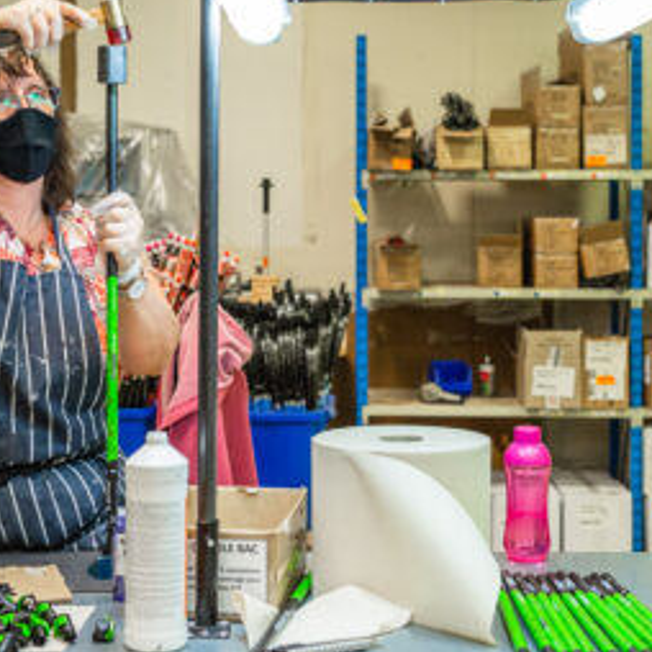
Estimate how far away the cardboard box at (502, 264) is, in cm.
407.0
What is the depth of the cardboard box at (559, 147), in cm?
401.6
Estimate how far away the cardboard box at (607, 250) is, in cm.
397.9
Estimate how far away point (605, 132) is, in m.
4.020
